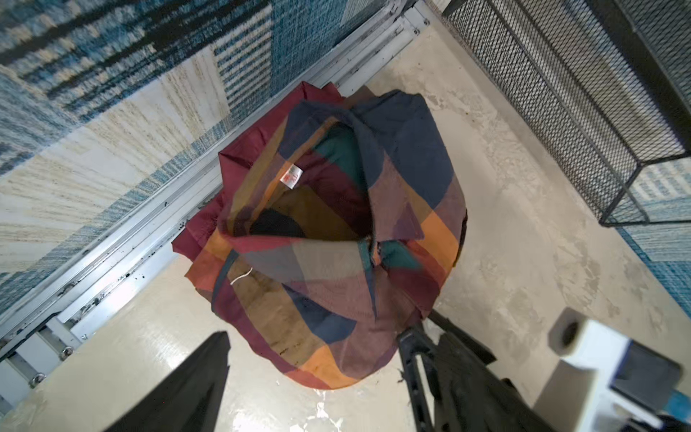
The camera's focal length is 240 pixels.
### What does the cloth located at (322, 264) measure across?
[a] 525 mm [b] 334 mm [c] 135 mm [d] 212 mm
d

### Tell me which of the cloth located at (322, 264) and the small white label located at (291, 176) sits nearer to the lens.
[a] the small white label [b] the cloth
b

